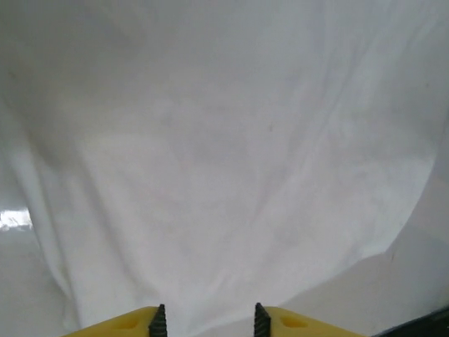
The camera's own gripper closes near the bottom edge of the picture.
How far should the end effector advance along its axis to be level with the white cloth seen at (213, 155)?
[A] 10 cm
[B] 5 cm
[C] 7 cm
-> A
